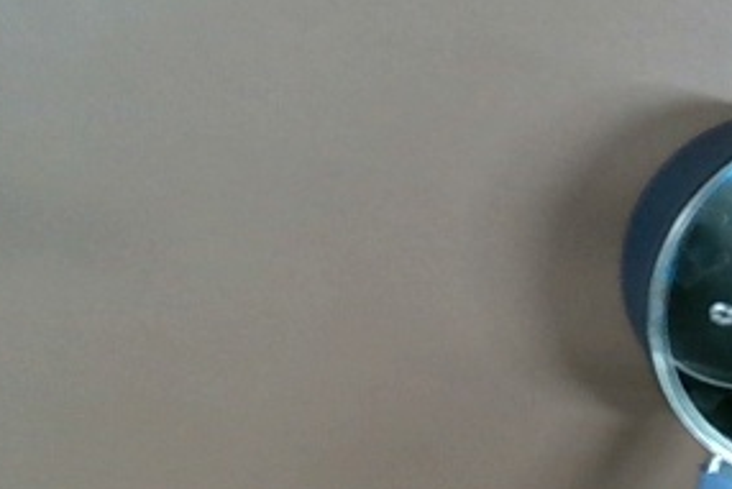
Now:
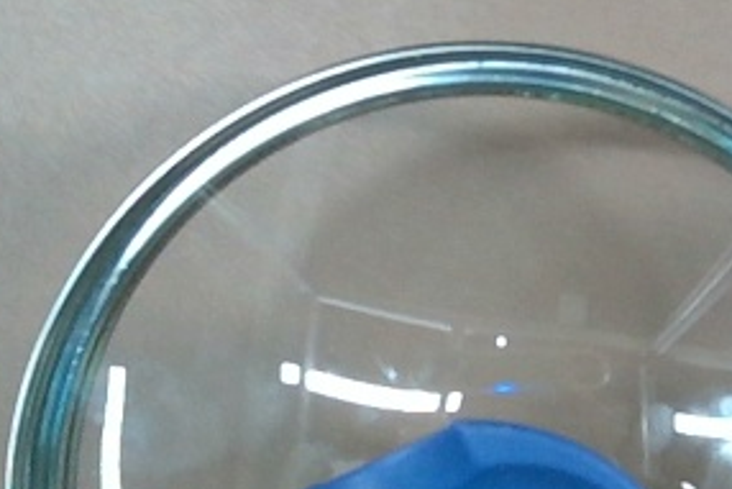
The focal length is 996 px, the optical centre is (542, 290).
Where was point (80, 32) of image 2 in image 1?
out of view
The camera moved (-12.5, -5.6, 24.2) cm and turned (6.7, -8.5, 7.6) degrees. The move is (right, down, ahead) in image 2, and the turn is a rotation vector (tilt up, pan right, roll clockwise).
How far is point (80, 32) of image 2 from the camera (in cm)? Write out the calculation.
In image 1: out of view, so can't triangulate
Estimated depth: about 24.2 cm
